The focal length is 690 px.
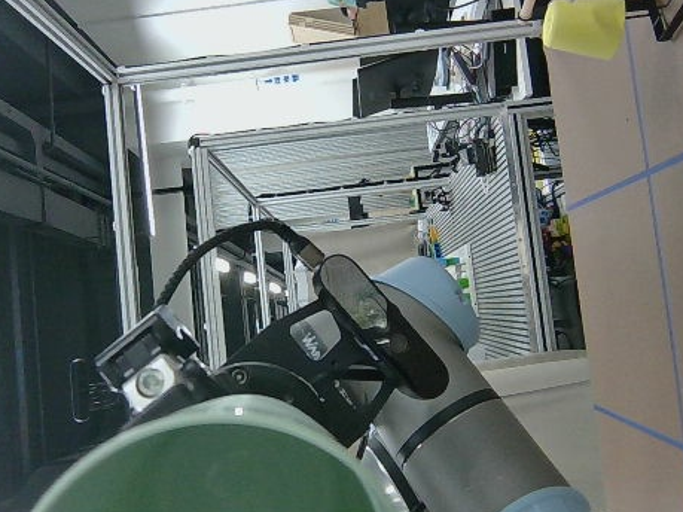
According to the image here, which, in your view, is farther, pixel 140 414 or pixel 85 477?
pixel 140 414

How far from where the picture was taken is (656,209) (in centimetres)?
100.7

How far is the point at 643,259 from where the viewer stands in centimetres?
107.5

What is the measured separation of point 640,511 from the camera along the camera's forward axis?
1.22 m

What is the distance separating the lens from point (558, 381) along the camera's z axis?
189.1 centimetres

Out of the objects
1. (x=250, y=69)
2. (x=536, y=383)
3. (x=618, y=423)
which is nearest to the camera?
(x=618, y=423)

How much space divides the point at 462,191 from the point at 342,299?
261.0 centimetres

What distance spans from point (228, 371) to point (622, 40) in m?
0.95

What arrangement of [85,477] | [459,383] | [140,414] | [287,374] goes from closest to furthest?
[85,477]
[140,414]
[287,374]
[459,383]

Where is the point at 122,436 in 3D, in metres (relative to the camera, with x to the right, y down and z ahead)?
(-0.050, 0.042, 0.156)

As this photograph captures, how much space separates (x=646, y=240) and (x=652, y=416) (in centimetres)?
28.8

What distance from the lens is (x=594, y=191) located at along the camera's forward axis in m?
1.25

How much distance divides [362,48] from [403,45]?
0.09 metres

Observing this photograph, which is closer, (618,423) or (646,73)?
(646,73)

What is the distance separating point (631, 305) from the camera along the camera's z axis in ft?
3.75

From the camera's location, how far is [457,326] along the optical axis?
0.48m

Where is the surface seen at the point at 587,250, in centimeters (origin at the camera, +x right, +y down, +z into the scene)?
(46.8, -1.0, 133.0)

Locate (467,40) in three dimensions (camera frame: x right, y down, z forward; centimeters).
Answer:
(26.3, -44.9, 144.1)

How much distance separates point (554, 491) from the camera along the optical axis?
38.3 centimetres

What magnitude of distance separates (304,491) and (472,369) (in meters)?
0.24

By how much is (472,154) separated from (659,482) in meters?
1.52

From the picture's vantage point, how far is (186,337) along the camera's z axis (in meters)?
0.26

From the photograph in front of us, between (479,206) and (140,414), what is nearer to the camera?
(140,414)
